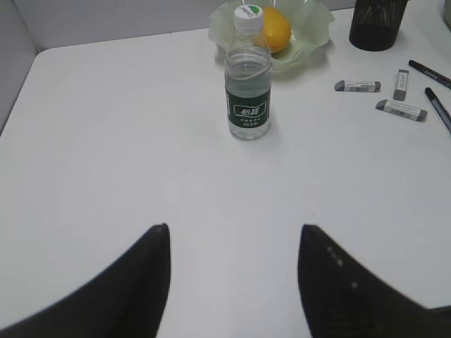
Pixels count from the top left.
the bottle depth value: 0.400m
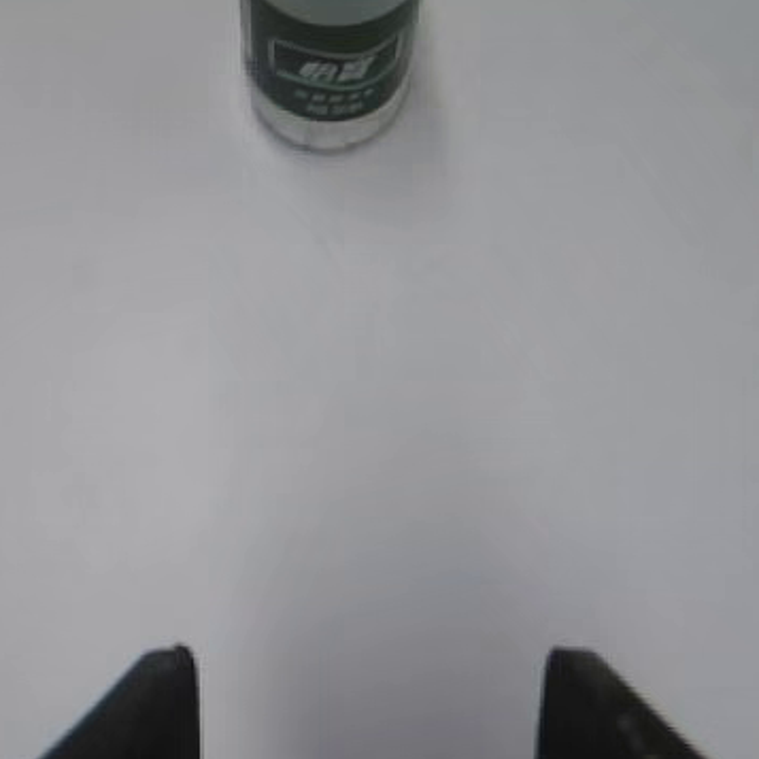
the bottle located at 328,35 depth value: 0.312m
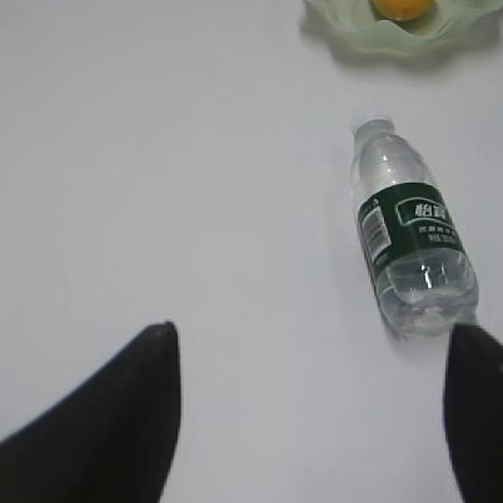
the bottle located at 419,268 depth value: 0.362m
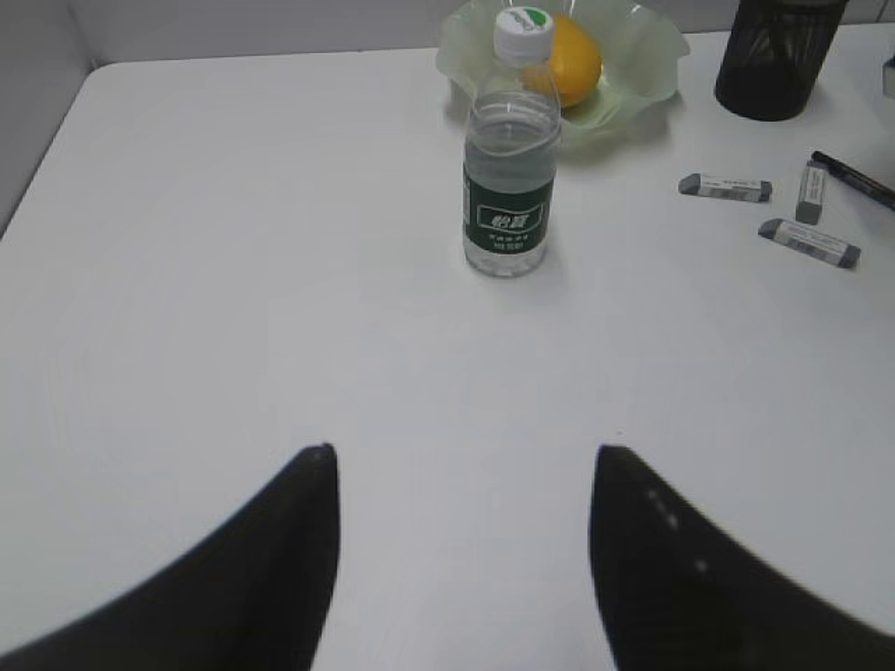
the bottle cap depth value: 0.363m
